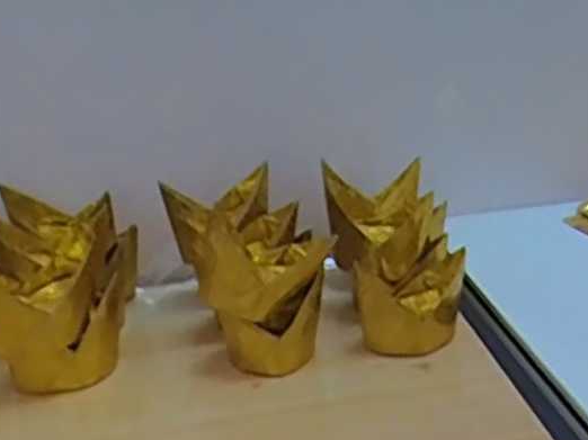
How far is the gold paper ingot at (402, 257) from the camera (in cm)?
46.5
